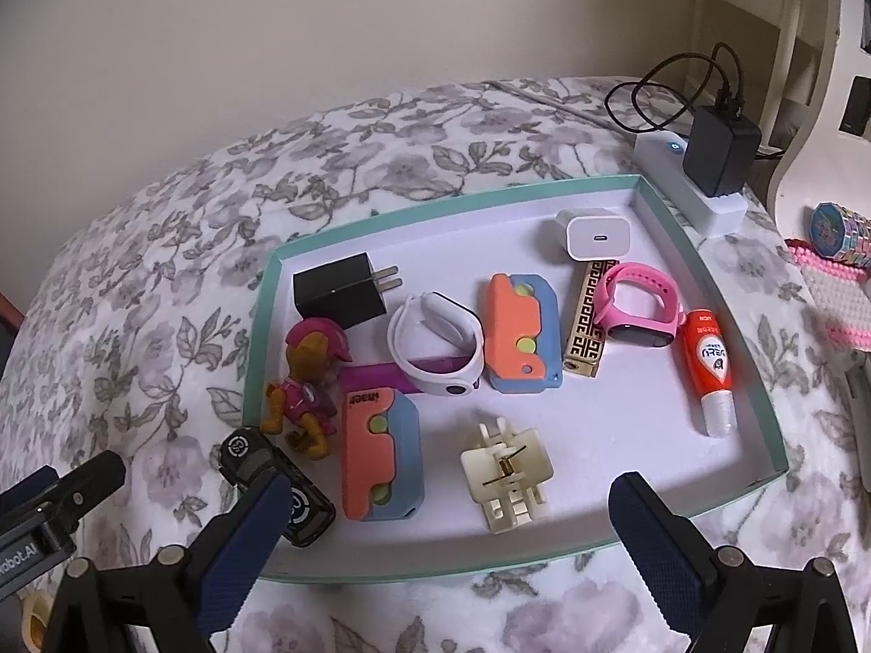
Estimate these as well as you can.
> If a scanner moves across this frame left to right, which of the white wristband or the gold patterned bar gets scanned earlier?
the white wristband
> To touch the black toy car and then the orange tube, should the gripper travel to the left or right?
right
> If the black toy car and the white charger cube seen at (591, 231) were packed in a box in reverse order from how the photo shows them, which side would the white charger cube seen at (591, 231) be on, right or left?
left
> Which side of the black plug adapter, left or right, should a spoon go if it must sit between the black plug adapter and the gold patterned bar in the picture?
right
